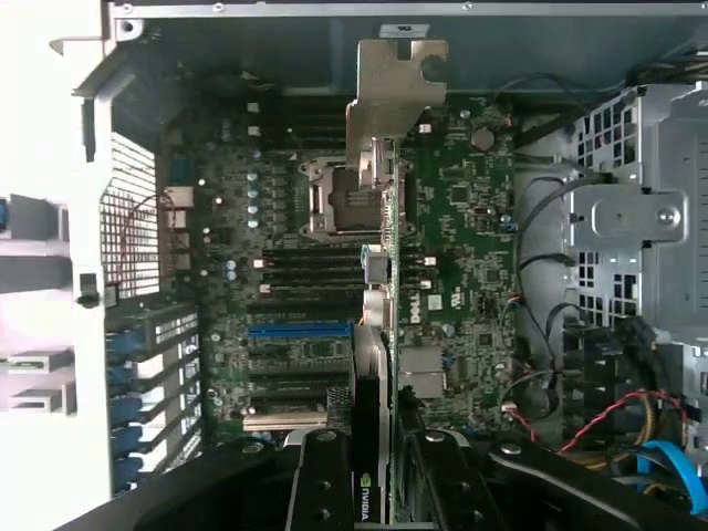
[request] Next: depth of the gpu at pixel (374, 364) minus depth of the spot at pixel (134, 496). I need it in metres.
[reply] Around 0.059 m
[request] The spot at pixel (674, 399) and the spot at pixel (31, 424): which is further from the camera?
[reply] The spot at pixel (31, 424)
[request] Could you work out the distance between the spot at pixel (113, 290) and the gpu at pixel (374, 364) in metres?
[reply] Around 0.190 m
